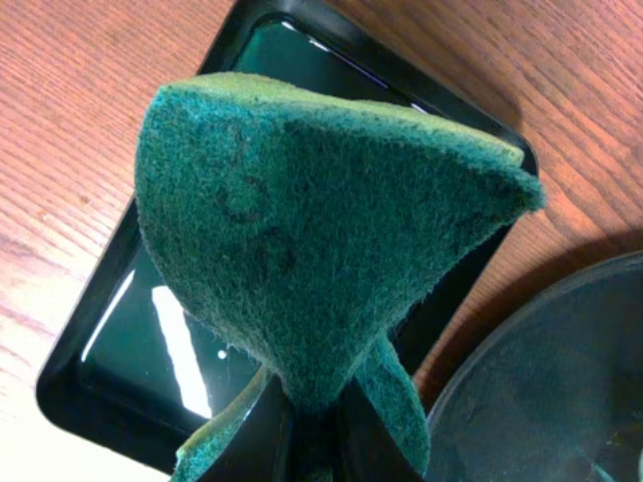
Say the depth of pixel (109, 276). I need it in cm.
Approx. 24.7 cm.
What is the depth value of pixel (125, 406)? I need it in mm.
Approx. 276 mm.
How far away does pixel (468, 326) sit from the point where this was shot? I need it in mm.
Approx. 300 mm.
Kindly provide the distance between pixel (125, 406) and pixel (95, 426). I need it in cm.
Approx. 2.6 cm.
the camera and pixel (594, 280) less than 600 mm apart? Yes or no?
Yes.
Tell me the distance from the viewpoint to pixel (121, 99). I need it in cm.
Approx. 24.9 cm.
